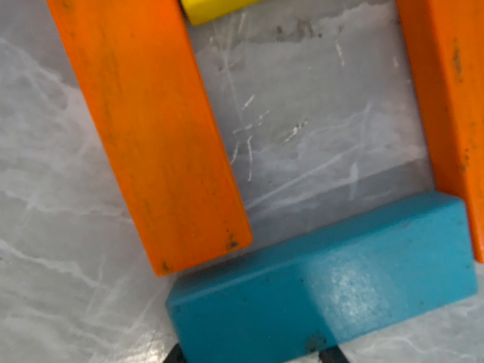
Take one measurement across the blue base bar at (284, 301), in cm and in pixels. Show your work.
Physical size ≈ 8.9 cm
Opposite edges: (180, 338), (469, 237)
Apparent size = √((469 − 180)² + (338 − 237)²) = 306 px
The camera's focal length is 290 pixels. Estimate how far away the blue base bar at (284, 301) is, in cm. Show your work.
Distance = focal length × physical size / apparent size = 290 × 8.9 / 306 = 8.4 cm
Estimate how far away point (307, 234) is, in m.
0.095
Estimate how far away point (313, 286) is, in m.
0.083
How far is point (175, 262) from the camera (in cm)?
8.1
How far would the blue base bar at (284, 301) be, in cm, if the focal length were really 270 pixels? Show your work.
Distance = focal length × physical size / apparent size = 270 × 8.9 / 306 = 7.9 cm
